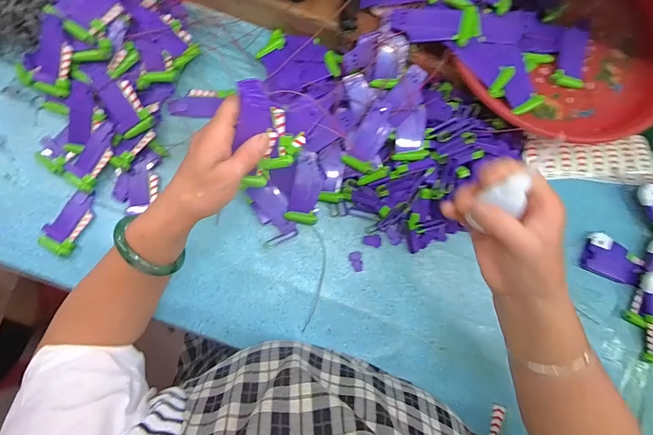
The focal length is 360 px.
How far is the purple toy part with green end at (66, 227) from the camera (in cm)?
46.0
